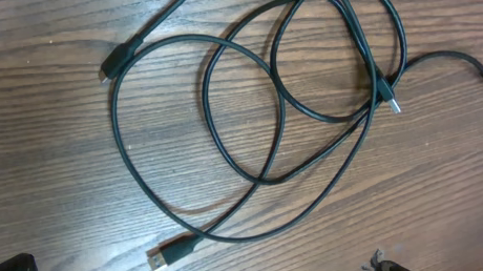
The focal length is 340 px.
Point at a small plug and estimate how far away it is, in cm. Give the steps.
Location: (173, 249)
Edge pixels: (148, 263), (199, 237)
Span in pixels = √((199 − 148)² + (263 − 237)²) = 57 px
Actual span ≈ 5.0 cm
Depth = focal length × actual span / span in pixels = 340 × 5.0 / 57 = 29.8 cm
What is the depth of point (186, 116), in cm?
25.9
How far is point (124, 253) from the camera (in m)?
0.284
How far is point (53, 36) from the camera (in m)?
0.218
